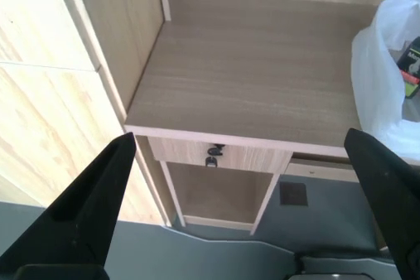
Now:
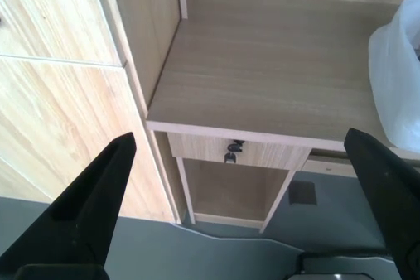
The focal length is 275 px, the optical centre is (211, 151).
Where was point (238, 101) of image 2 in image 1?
[218, 104]
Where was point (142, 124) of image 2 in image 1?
[121, 128]
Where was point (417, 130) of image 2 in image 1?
[393, 133]
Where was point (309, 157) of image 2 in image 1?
[292, 161]
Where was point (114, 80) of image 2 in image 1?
[89, 85]
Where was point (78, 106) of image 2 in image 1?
[56, 110]
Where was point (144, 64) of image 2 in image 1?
[121, 68]
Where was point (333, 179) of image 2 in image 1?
[324, 180]
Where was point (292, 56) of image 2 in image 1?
[274, 59]
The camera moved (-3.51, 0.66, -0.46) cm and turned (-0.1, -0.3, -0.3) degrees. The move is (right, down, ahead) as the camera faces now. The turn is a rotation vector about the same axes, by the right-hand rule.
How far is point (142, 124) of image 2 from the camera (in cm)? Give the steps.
Same point in image 1: (121, 128)
Lens distortion: small
Corrected for the turn = (121, 128) rotated by (0.1, 0.3, 0.3) degrees = (123, 127)
Shift in x = 123 - 142 = -19 px
Pixels from centre = 123 - 211 = -88 px
Depth = (focal length * move right - pixels from centre * move ahead) / shift = (275 * (-3.51) - (-88) * (-0.46)) / (-19) = (-965.25 - 40.48) / (-19) = -1005.73 / (-19) = 52.9 cm
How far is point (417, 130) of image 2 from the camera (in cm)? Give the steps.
Same point in image 1: (393, 133)
Lens distortion: small
Corrected for the turn = (393, 133) rotated by (0.1, 0.3, 0.3) degrees = (395, 133)
Shift in x = 395 - 417 = -22 px
Pixels from centre = 395 - 211 = 184 px
Depth = (focal length * move right - pixels from centre * move ahead) / shift = (275 * (-3.51) - 184 * (-0.46)) / (-22) = (-965.25 - (-84.64)) / (-22) = -880.61 / (-22) = 40.0 cm
